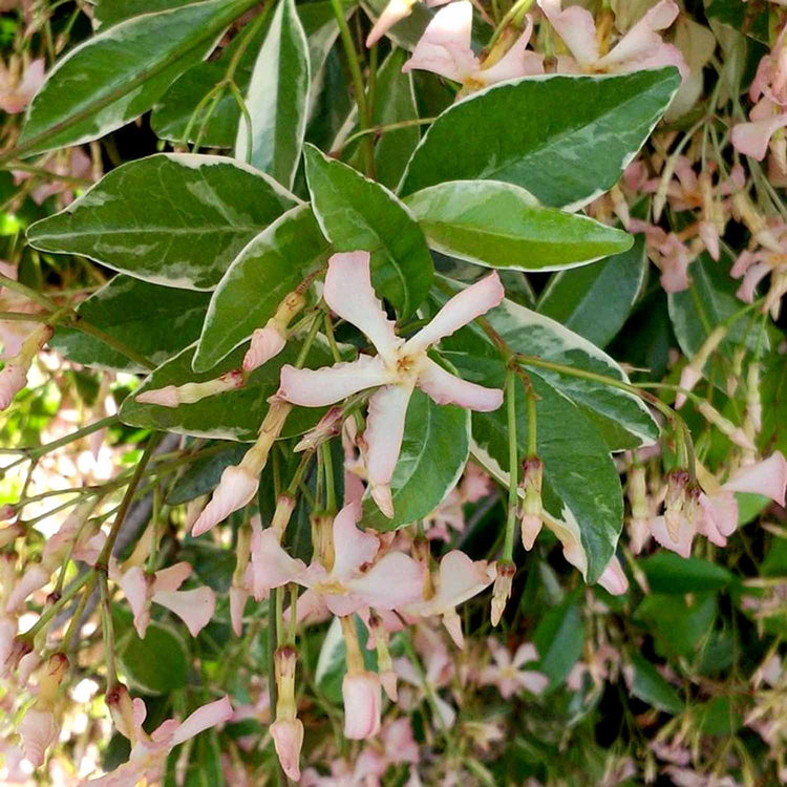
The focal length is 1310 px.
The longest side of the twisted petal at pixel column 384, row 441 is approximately 1.4 centimetres.
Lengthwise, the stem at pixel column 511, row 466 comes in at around 2.2 centimetres.
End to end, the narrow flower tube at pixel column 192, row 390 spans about 1.2 centimetres.
